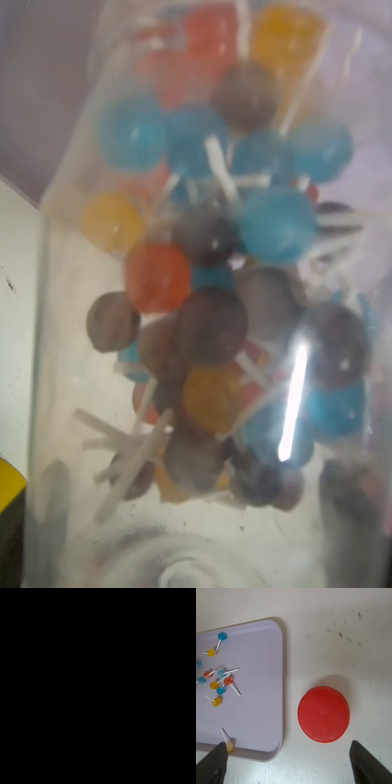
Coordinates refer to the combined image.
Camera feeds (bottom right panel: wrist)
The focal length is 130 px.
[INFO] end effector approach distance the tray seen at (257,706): 4.8 in
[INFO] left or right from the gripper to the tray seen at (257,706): left
